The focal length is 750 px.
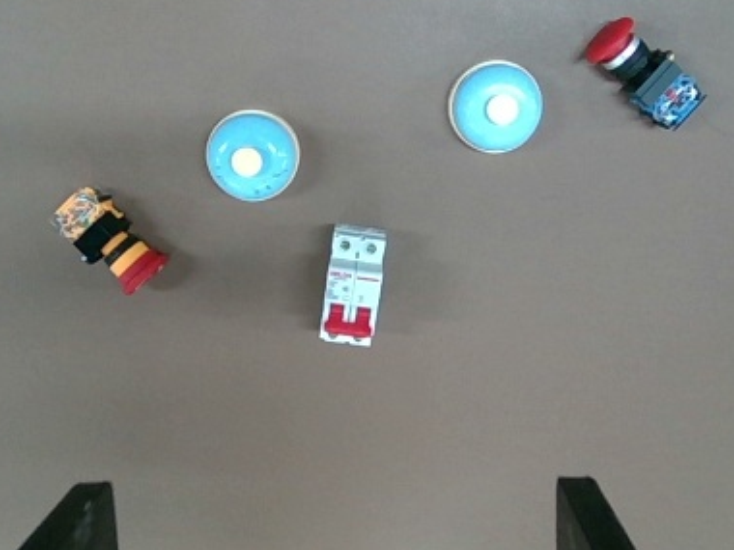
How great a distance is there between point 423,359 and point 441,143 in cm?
16.3

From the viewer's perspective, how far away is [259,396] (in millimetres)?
578

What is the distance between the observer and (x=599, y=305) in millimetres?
555

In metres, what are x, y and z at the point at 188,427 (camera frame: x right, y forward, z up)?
(-0.137, 0.586, -0.116)

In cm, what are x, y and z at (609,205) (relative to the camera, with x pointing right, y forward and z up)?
(17.5, 53.3, 5.0)

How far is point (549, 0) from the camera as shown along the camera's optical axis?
49.3 centimetres

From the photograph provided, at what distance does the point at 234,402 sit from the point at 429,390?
14.9 centimetres

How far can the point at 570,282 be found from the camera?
550 millimetres

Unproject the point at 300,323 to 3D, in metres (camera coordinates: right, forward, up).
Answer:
(-0.049, 0.561, -0.035)

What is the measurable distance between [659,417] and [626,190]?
183 millimetres

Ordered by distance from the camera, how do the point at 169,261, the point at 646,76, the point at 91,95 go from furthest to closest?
the point at 169,261, the point at 91,95, the point at 646,76

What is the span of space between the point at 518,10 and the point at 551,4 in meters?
0.023

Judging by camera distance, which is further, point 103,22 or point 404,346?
point 404,346

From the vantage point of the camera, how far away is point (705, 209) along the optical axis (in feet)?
1.748

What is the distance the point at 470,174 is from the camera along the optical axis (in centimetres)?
52.8

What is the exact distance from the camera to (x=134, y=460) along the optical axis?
59.5cm

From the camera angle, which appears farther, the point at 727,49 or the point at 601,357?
the point at 601,357

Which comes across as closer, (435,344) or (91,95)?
(91,95)

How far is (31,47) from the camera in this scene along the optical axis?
505 millimetres

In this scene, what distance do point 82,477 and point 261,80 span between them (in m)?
0.341

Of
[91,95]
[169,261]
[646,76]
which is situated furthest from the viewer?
[169,261]

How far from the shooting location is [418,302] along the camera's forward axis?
0.556 metres

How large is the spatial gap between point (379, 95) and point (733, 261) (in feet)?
0.943
